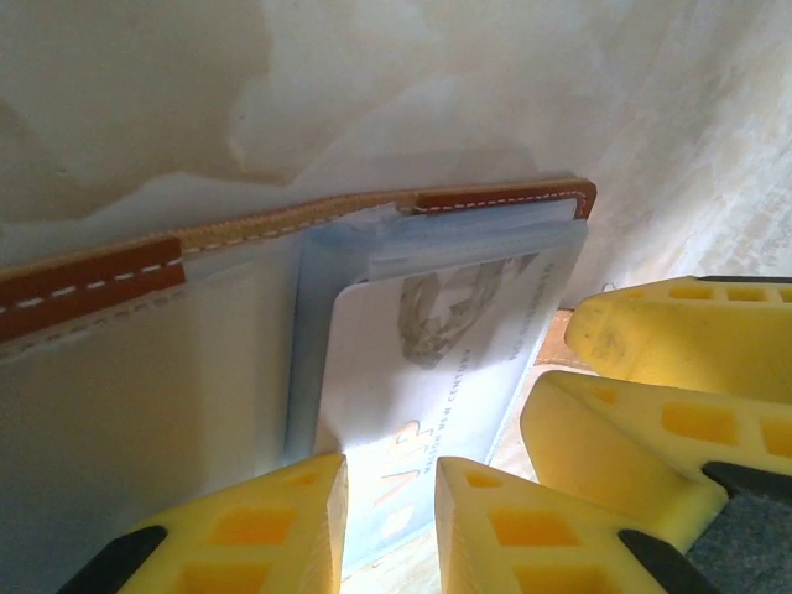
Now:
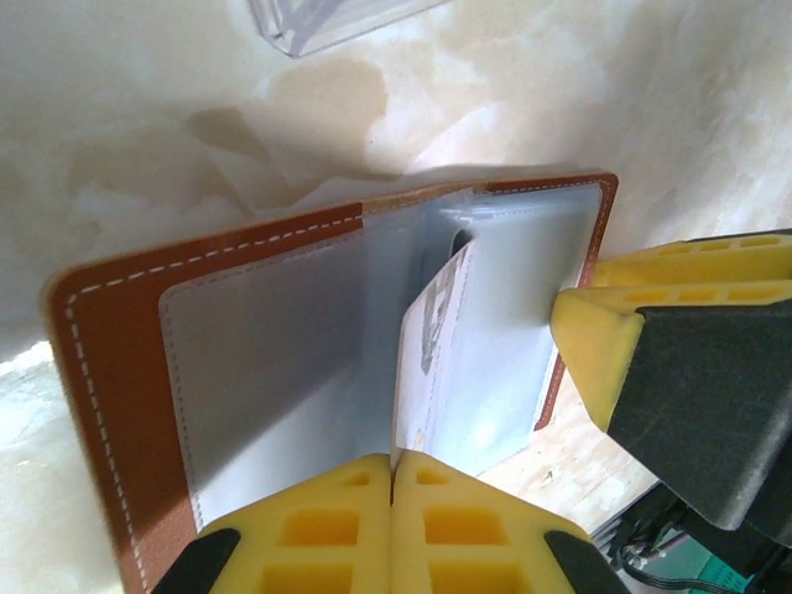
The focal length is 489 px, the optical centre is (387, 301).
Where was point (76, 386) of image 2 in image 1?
out of view
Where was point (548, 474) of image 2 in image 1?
hidden
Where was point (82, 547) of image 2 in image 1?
out of view
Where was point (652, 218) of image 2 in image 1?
[624, 242]
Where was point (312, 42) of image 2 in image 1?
out of view
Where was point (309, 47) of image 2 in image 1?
out of view
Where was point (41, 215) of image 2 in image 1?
out of view
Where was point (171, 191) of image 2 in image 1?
out of view
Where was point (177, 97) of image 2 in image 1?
out of view
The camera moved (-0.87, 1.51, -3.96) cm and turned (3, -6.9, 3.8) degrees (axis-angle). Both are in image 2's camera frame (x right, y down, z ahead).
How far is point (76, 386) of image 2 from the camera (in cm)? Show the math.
In image 1: out of view, so can't triangulate
Estimated depth ~ 8.4 cm
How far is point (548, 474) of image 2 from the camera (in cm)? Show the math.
In image 1: hidden, so can't triangulate
Estimated depth ~ 24.2 cm
